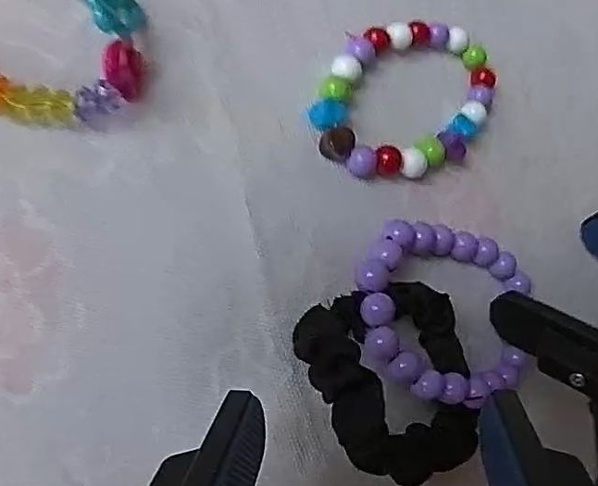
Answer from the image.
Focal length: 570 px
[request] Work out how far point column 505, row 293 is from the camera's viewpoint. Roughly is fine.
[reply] approx. 17 cm
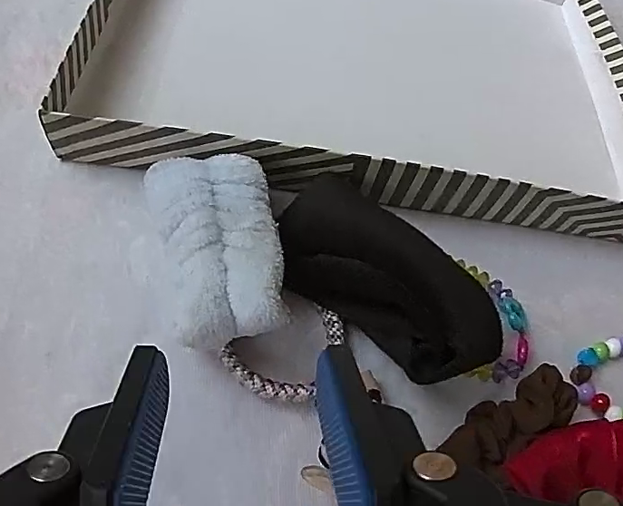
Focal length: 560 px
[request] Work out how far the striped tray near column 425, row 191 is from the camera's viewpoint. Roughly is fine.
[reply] approx. 25 cm
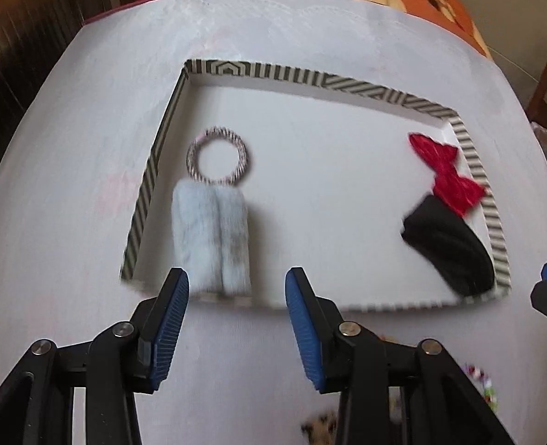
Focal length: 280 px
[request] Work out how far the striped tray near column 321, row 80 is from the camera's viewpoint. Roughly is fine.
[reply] approx. 27 cm
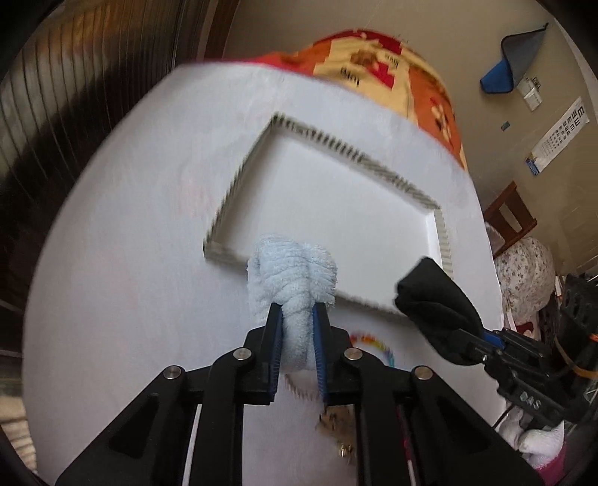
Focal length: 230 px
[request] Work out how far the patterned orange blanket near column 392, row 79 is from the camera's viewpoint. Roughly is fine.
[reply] approx. 40 cm
